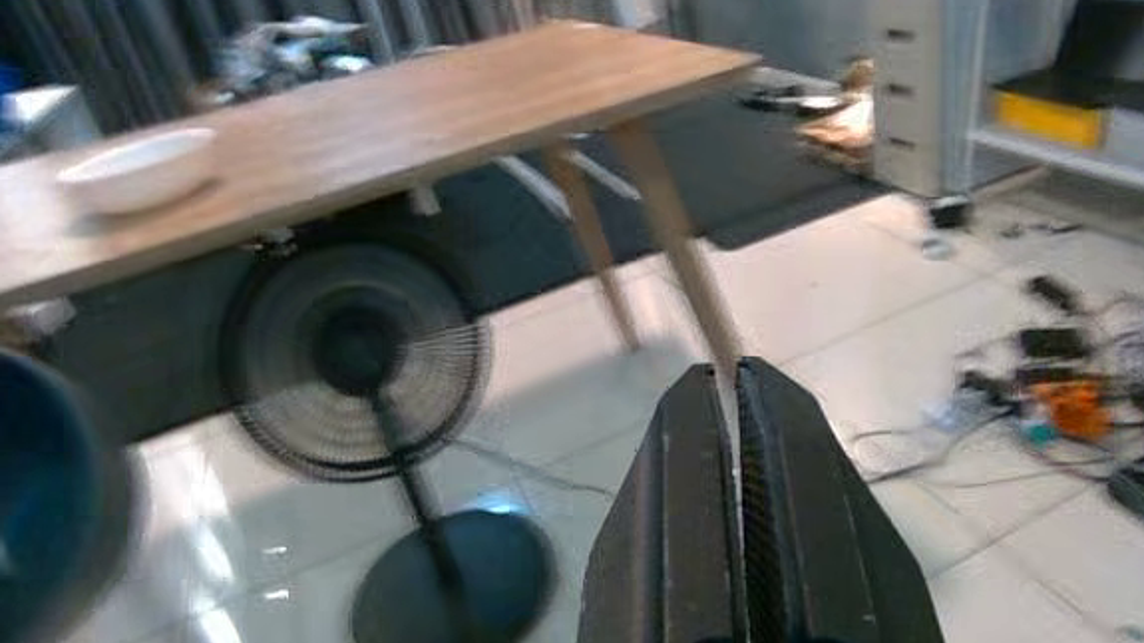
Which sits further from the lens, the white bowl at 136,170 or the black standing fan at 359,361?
I'd go with the black standing fan.
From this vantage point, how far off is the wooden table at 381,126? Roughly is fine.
89 centimeters from the camera.
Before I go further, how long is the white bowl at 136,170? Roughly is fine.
I'd put the white bowl at 136,170 at 15 centimeters.
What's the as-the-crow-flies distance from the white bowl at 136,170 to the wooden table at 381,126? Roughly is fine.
~24 centimeters
